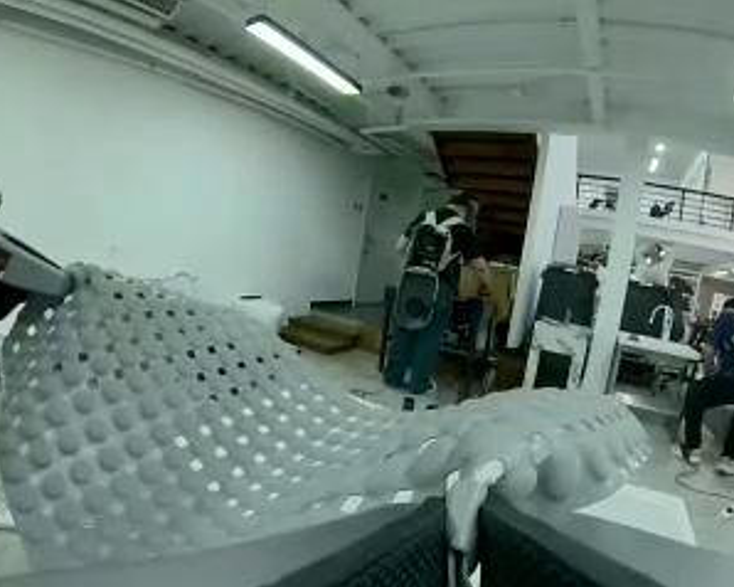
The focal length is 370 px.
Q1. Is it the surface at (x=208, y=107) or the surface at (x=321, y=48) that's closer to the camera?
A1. the surface at (x=321, y=48)

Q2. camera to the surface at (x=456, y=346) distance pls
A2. about 12.5 ft

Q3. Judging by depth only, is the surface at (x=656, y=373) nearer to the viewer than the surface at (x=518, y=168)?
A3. yes

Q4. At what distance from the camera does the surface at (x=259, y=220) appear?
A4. about 14.0 ft

